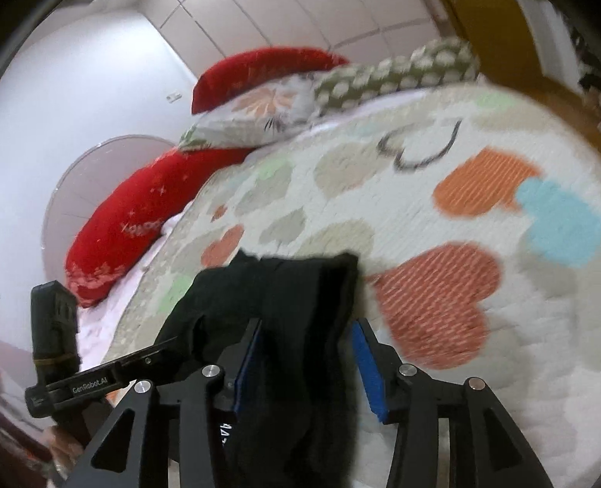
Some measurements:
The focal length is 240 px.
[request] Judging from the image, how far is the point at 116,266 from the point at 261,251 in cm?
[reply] About 71.3 cm.
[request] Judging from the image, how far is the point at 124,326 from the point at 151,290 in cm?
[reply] About 10.7 cm.
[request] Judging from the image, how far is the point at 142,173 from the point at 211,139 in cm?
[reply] About 28.2 cm.
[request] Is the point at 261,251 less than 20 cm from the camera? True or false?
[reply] False.
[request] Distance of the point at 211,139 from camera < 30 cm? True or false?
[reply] False.
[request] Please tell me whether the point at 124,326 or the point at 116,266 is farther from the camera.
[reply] The point at 116,266.
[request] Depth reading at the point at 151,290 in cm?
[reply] About 41.1 cm.
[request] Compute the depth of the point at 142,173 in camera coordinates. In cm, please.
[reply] About 65.8 cm.
